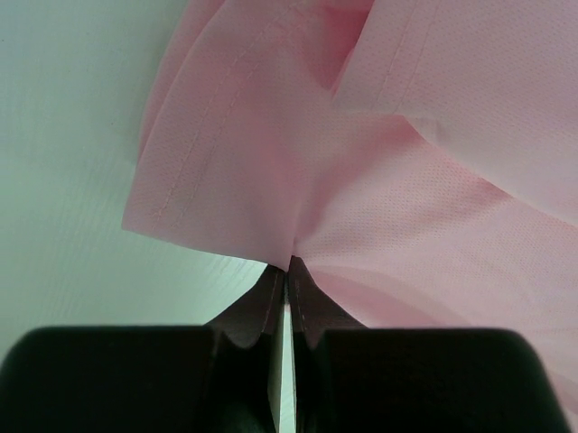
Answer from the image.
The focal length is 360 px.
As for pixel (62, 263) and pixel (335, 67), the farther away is pixel (62, 263).
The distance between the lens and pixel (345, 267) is 6.4 inches.
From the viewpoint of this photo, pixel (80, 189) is 6.0 inches away.
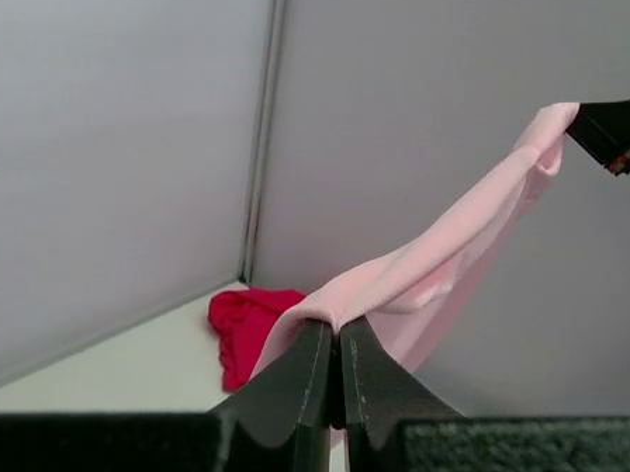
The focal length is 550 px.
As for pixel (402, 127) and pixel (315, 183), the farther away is pixel (315, 183).
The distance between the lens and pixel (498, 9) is 34.3 inches.
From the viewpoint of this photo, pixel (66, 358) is 39.5 inches away.
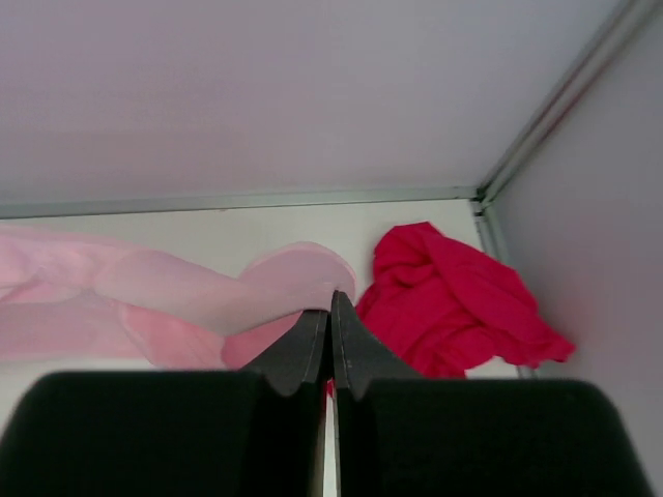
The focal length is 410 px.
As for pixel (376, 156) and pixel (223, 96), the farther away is pixel (376, 156).
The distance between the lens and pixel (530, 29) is 16.9 inches.
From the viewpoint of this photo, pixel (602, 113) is 18.6 inches away.
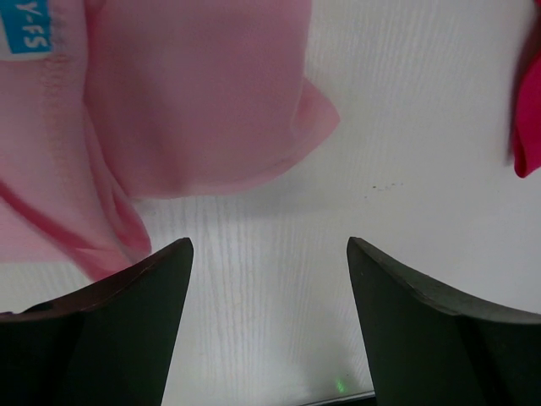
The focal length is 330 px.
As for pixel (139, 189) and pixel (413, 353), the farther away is pixel (139, 189).
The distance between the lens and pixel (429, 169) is 7.9 inches.
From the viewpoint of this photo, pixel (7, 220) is 4.9 inches away.
